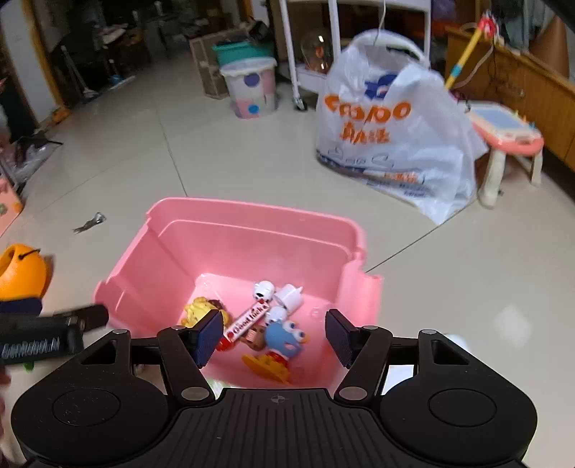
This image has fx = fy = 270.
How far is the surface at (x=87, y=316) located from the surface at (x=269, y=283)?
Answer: Somewhere around 27.1 cm.
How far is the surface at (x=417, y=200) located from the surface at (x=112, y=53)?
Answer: Somewhere around 354.8 cm.
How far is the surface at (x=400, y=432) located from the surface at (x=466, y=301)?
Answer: Somewhere around 41.3 cm.
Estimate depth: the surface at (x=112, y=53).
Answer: About 205.6 cm.
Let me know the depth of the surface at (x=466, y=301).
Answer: I'd estimate 34.6 cm.
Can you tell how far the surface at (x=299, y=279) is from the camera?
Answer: That's 36.2 cm.
